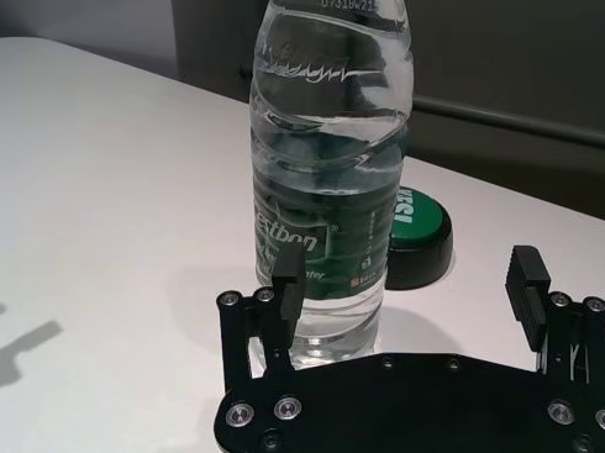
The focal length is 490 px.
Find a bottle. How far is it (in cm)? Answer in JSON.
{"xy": [332, 78], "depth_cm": 13.9}
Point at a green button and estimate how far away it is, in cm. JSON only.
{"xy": [417, 214], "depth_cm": 31.9}
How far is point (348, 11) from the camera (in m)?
0.134
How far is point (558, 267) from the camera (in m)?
0.357
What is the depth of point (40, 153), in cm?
41.6
